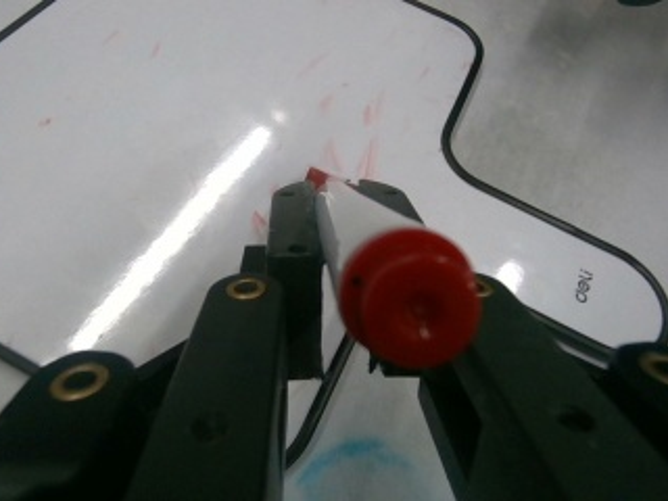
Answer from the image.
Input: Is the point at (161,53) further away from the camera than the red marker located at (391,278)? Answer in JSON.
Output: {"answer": true}
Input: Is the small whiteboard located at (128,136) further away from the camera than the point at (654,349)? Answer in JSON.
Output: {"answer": true}
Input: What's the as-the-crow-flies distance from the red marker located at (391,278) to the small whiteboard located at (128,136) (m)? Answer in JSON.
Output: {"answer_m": 0.125}
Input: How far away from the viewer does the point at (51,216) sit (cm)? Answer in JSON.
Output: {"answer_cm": 13.0}
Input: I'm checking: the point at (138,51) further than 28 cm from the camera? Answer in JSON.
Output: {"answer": false}
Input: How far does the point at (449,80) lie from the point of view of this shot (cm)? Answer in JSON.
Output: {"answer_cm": 18.8}
